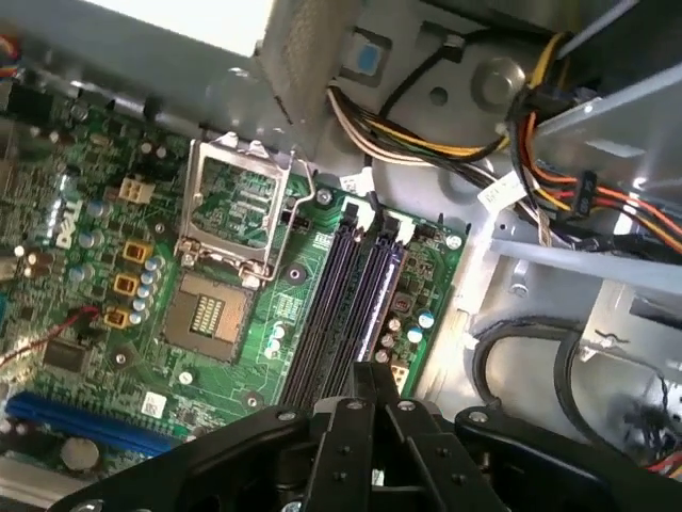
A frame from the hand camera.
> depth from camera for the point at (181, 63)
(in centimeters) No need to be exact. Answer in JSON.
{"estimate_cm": 10}
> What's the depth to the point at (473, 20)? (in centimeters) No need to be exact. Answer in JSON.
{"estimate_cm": 22}
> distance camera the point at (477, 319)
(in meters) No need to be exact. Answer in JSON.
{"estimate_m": 0.24}
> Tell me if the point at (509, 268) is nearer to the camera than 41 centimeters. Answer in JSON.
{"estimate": true}
